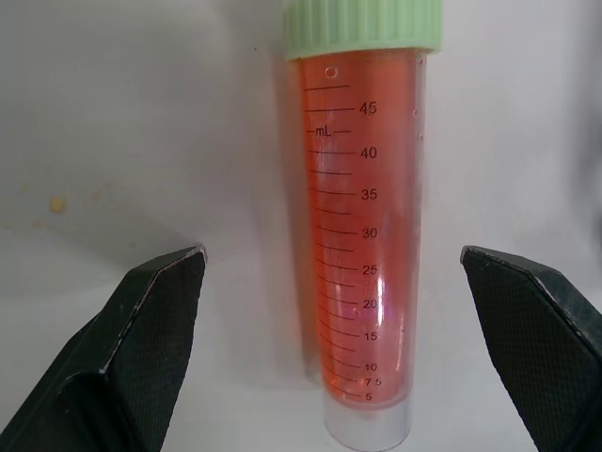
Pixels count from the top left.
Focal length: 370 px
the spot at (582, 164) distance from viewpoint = 12.4cm
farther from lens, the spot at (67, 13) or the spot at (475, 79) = the spot at (475, 79)
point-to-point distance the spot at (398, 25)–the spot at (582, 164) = 9.5cm
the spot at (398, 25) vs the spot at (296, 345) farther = the spot at (296, 345)
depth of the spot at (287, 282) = 11.2cm
